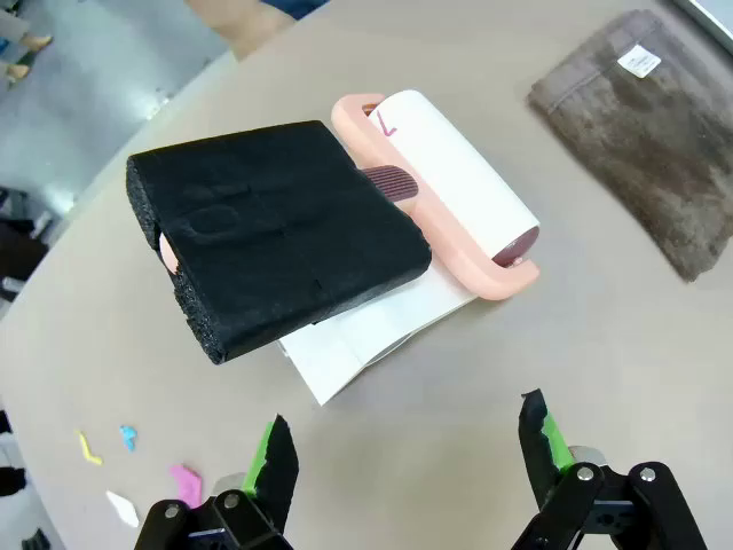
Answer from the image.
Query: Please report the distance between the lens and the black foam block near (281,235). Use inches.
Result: Relative to the camera, the black foam block near (281,235) sits at a depth of 5.2 inches.
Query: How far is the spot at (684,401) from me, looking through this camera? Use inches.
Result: The camera sees the spot at (684,401) at a depth of 7.8 inches.
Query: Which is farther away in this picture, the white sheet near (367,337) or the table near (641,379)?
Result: Seen from the camera, of the white sheet near (367,337) and the table near (641,379) the further one is the table.
